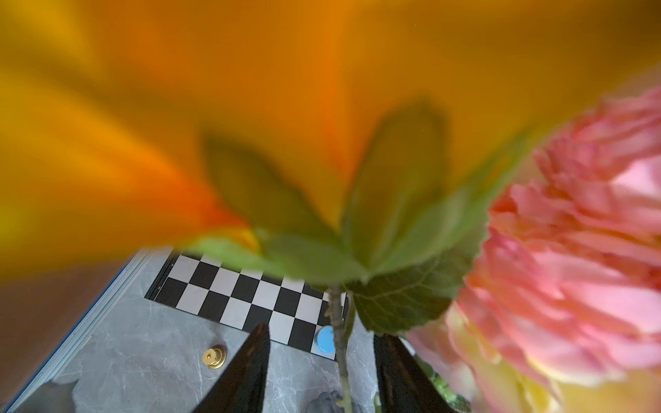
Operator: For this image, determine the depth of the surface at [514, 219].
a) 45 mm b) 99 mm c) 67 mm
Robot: c) 67 mm
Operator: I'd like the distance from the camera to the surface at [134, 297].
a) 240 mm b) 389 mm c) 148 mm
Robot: b) 389 mm
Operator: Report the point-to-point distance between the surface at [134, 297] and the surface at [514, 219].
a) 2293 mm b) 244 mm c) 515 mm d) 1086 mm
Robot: c) 515 mm
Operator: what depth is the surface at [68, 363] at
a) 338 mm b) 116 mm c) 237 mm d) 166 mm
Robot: a) 338 mm
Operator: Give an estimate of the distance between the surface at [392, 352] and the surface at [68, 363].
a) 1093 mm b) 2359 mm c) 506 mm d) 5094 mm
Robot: c) 506 mm
